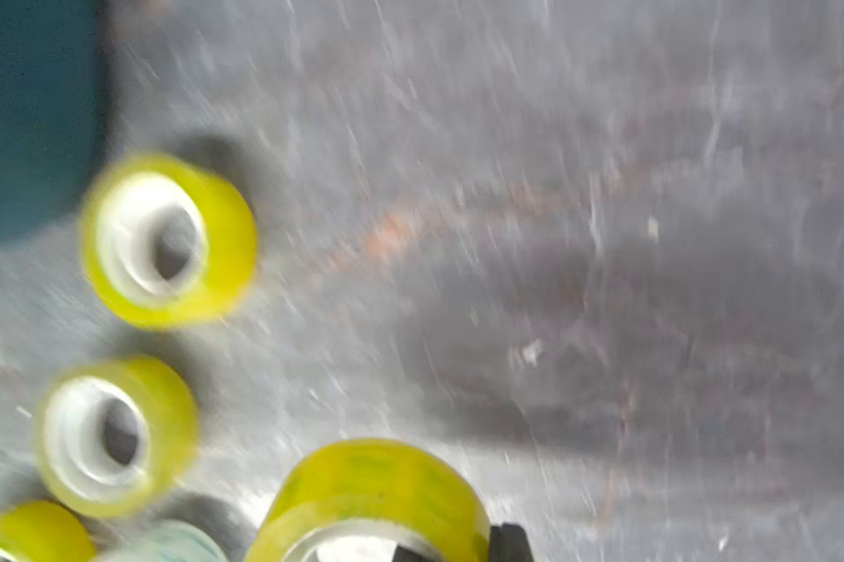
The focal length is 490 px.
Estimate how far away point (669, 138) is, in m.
0.14
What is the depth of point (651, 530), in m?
0.14
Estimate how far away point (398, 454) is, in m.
0.09
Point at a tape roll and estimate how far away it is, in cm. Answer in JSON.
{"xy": [169, 235], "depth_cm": 16.5}
